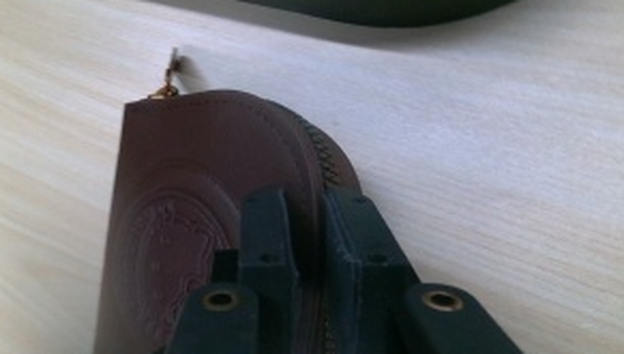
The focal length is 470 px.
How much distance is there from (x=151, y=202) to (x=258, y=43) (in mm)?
72

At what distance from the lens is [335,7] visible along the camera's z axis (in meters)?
0.152

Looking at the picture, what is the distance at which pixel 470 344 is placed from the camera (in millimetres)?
62

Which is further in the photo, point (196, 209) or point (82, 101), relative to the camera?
point (82, 101)

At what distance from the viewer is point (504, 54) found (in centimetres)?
15.0

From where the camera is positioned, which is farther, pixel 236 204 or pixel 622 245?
pixel 622 245

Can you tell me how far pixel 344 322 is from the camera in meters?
0.082

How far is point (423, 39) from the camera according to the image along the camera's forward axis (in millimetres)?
156

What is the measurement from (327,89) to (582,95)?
2.95 inches

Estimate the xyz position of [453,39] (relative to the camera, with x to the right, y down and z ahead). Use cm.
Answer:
(4.4, -4.3, 15.4)

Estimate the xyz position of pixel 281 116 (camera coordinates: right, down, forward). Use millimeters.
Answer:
(-8, -15, 118)

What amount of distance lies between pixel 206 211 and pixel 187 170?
0.016 meters

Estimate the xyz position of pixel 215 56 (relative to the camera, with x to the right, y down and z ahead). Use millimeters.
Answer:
(-37, -45, 175)

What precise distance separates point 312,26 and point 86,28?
3.97 inches

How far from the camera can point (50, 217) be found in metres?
0.188

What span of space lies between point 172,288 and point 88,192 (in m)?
0.083

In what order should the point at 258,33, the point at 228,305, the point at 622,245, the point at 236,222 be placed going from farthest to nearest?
the point at 258,33
the point at 622,245
the point at 236,222
the point at 228,305

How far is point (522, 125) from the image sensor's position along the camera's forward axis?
0.480ft

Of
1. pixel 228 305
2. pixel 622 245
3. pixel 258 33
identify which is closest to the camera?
pixel 228 305

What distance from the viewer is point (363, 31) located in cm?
16.1

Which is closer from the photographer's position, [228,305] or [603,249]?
[228,305]

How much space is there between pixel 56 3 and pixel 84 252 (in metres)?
0.112

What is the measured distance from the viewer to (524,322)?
14.0 centimetres
